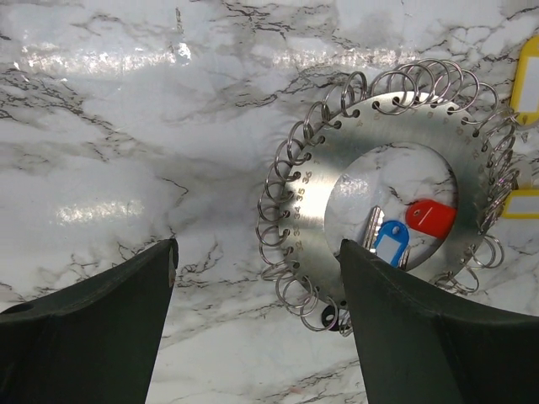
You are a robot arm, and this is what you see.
[request] Looking at this image, which object is farther from the gripper's fingertips: the blue tag at (x=392, y=241) or the red tag at (x=431, y=218)?
[reply] the red tag
[request] Seen from the wrist camera, is moving the blue tag at (x=392, y=241) toward the yellow tag at (x=525, y=98) a move to the right or to the left?
[reply] right
[request] Moving the blue tag at (x=392, y=241) toward the yellow tag at (x=525, y=98): up or down, as seen in the picture?
[reply] up
